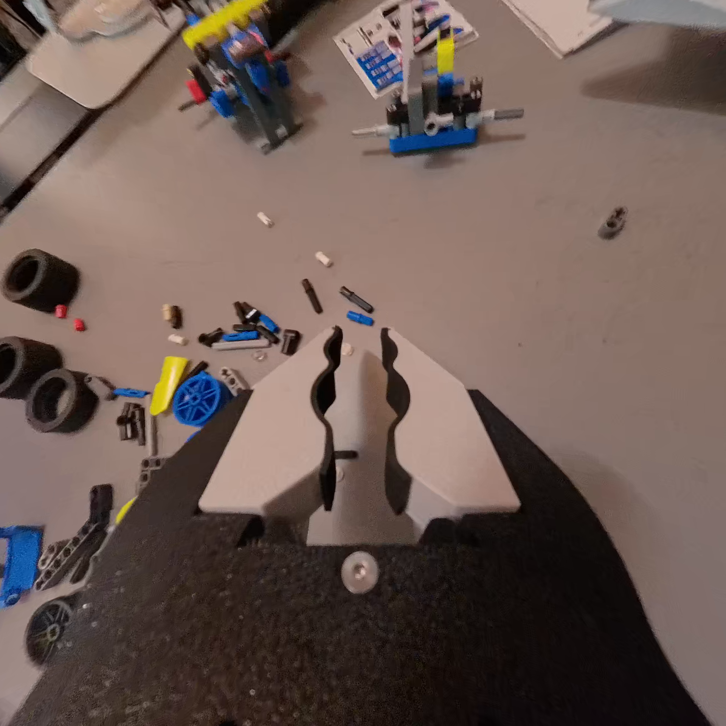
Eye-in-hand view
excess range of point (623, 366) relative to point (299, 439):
72 mm
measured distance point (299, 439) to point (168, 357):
164 mm
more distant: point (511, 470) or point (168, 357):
point (168, 357)
